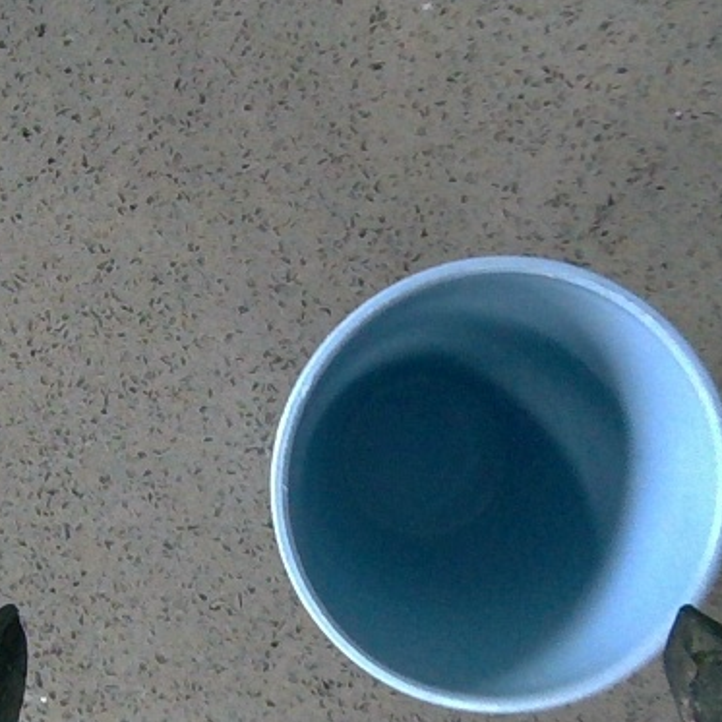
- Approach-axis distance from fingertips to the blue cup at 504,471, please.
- 0.120 meters
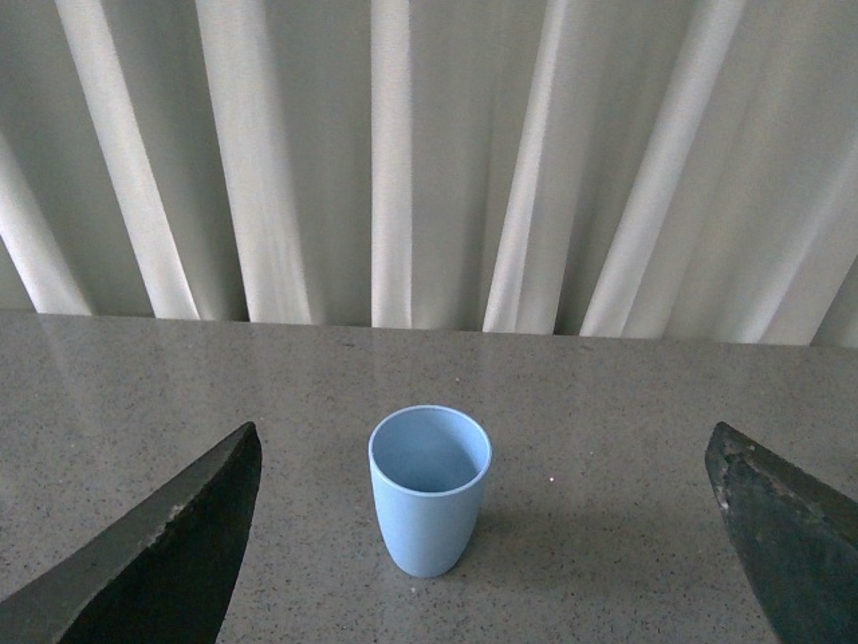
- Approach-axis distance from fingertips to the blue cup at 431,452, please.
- 0.212 meters
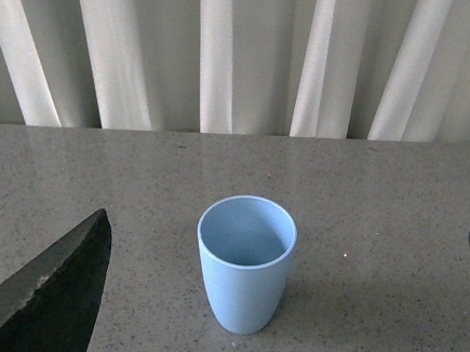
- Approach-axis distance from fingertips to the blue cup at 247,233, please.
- 0.212 meters
